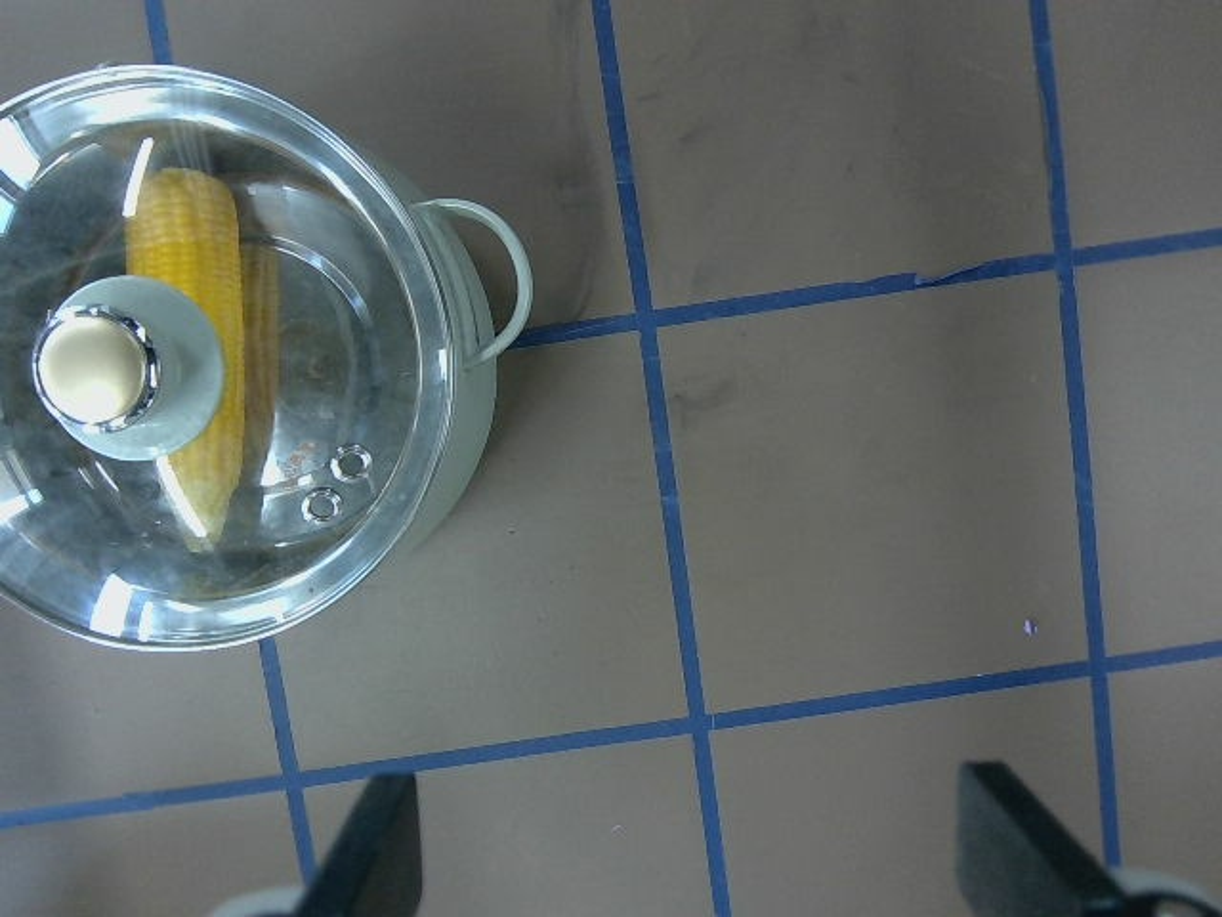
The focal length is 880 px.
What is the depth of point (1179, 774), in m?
0.527
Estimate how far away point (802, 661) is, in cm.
51.7
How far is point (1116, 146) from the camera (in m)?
0.487
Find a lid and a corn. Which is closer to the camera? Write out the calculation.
Lid: at (167, 362), depth ≈ 32.0 cm
Corn: at (184, 224), depth ≈ 39.8 cm
Depths: 32.0 < 39.8
Closer: lid
